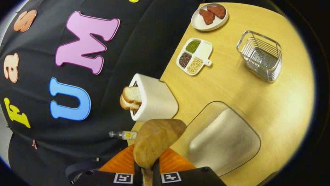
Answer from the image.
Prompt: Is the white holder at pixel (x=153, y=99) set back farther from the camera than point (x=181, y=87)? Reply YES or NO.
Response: NO

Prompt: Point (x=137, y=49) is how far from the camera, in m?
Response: approx. 0.585 m

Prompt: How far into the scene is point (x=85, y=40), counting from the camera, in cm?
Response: approx. 43.3 cm

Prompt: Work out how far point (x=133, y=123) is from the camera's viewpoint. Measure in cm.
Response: approx. 80.7 cm

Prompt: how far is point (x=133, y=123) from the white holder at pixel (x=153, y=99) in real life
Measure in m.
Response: approx. 0.520 m

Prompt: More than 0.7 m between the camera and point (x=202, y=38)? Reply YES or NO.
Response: NO

